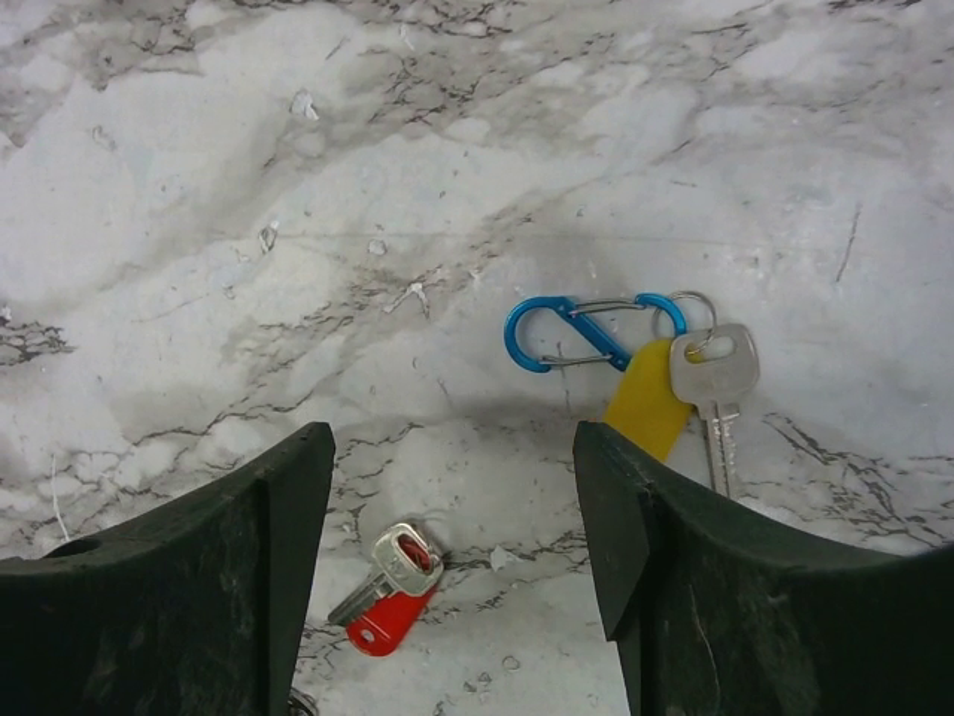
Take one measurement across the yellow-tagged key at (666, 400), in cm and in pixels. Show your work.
Physical span: about 2.1 cm
Endpoints: (623, 379), (690, 412)
Apparent span = sqrt((690 - 623)^2 + (412 - 379)^2) = 75 px
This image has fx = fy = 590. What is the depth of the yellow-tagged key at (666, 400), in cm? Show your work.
Distance = focal length * physical span / apparent span = 590 * 2.1 / 75 = 16.5 cm
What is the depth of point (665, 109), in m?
0.161
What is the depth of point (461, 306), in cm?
18.5
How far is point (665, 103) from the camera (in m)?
0.161
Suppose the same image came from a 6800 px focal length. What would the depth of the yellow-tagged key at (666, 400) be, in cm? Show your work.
Distance = focal length * physical span / apparent span = 6800 * 2.1 / 75 = 190.4 cm
